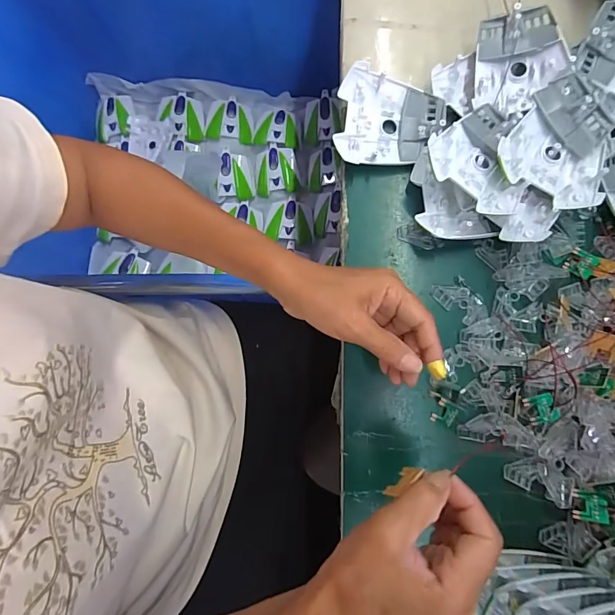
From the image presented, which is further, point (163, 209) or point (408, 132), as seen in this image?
point (408, 132)

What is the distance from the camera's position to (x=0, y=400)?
0.797 ft

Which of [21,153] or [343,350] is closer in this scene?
[21,153]

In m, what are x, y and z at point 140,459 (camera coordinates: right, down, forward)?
(-0.139, 0.128, 0.366)

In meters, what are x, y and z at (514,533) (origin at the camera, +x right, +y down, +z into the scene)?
(0.186, 0.201, 0.351)

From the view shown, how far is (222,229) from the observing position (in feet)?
1.068

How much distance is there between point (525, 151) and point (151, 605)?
0.572 meters

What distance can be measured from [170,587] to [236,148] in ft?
2.313

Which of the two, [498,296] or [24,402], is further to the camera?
[498,296]

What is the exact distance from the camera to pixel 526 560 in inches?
13.04

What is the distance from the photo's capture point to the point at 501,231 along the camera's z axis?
0.354 meters

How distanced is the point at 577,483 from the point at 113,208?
1.545 feet

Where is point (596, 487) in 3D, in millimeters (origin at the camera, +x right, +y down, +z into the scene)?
(245, 152, 323)

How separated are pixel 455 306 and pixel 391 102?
0.222 meters

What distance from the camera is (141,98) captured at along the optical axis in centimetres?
83.6

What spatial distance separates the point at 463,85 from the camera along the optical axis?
40.7 cm

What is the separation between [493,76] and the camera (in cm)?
38.4

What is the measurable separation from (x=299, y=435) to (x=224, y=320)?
194mm

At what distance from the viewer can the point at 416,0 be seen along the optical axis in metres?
0.424

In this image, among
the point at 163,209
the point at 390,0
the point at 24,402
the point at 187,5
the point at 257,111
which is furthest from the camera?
the point at 257,111

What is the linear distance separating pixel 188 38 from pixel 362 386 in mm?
664

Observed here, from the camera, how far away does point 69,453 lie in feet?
0.995

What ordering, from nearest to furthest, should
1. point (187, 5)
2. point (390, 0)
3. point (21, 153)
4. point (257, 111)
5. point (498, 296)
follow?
point (21, 153)
point (498, 296)
point (390, 0)
point (187, 5)
point (257, 111)
